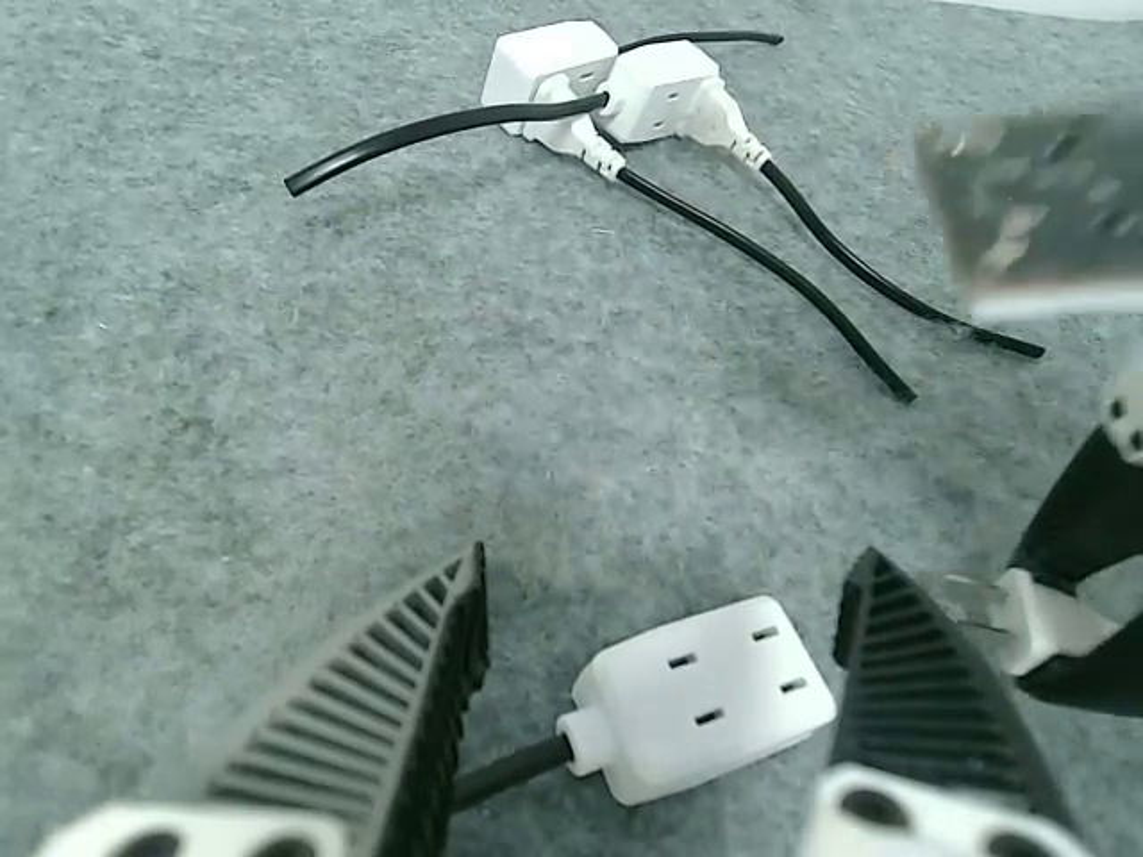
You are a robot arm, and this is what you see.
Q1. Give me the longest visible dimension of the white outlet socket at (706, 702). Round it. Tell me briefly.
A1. Somewhere around 6cm.

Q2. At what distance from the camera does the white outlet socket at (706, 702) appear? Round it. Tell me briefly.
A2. 16cm.

